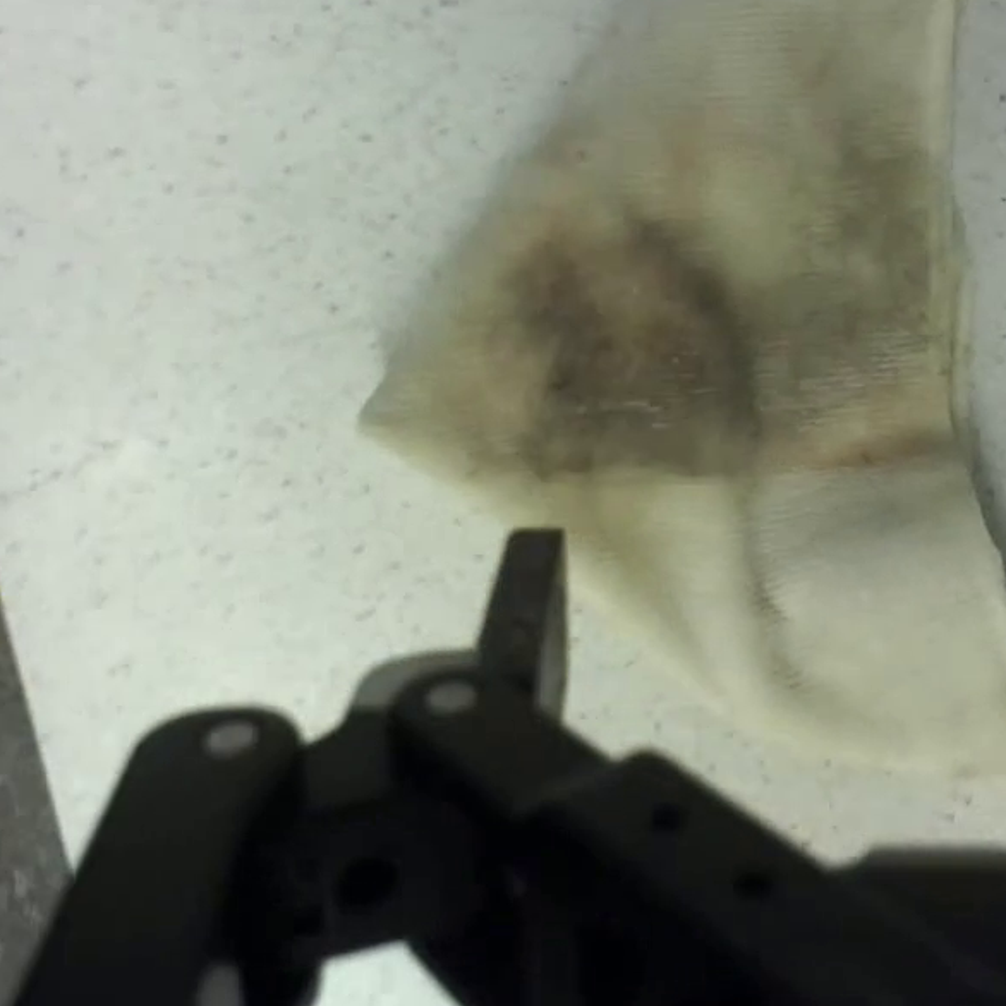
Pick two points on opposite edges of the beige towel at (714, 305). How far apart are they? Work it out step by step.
Physical span ~ 13.9 cm
Edges: (407, 331), (959, 286)
Apparent span = sqrt((959 - 407)**2 + (331 - 286)**2) = 554 px
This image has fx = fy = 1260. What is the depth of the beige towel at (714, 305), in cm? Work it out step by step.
Distance from the camera = focal length * physical span / apparent span = 1260 * 13.9 / 554 = 31.6 cm
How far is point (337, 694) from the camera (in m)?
0.312
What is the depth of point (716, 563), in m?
0.324
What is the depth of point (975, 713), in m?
0.343
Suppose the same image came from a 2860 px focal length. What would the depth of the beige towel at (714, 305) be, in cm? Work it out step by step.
Distance from the camera = focal length * physical span / apparent span = 2860 * 13.9 / 554 = 71.8 cm
